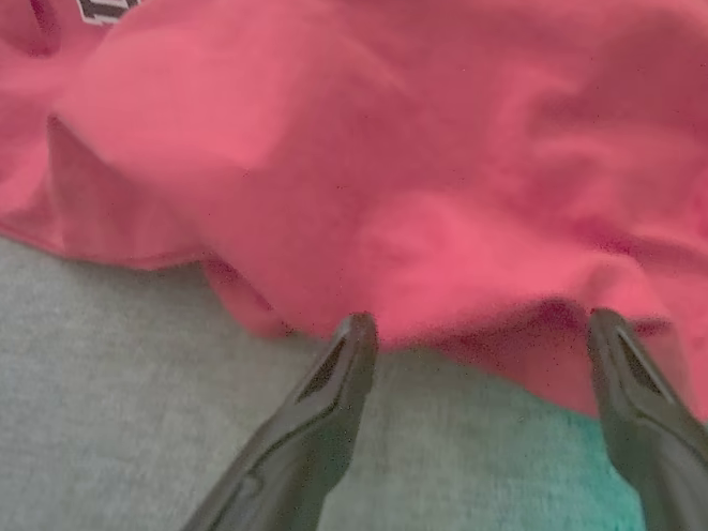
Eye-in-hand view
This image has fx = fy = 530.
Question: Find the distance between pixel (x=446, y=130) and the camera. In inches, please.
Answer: 5.3 inches

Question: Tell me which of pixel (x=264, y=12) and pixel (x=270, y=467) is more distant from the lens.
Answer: pixel (x=264, y=12)

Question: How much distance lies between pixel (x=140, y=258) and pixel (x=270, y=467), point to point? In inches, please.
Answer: 3.4 inches

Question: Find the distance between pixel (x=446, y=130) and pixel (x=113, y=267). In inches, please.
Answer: 3.8 inches

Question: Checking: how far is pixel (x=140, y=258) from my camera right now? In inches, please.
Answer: 5.8 inches

